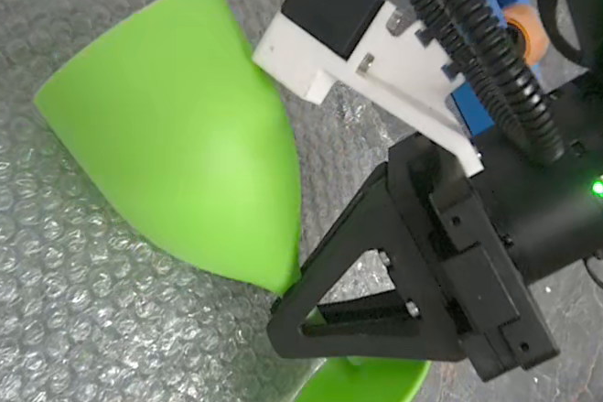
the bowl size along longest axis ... 4.4 inches.
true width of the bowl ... 2.7 inches.
